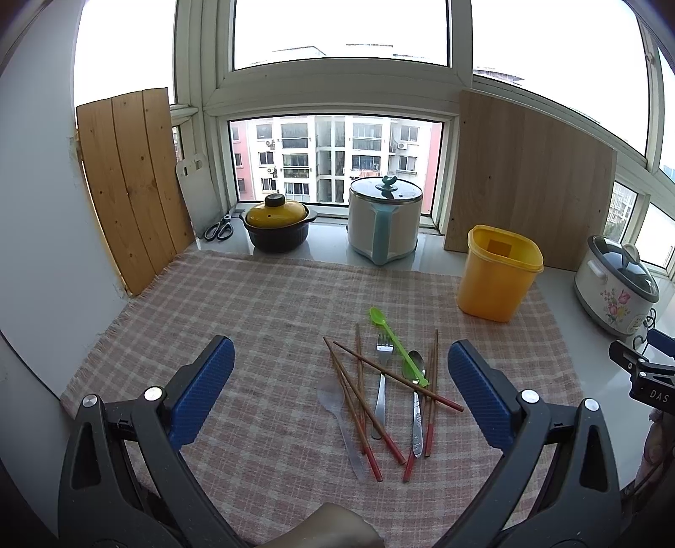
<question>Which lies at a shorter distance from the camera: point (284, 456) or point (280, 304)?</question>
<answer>point (284, 456)</answer>
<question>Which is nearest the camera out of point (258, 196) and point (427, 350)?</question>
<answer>point (427, 350)</answer>
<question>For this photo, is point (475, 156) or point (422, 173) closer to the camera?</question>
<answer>point (475, 156)</answer>
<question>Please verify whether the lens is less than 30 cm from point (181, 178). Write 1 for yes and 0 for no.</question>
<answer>0</answer>
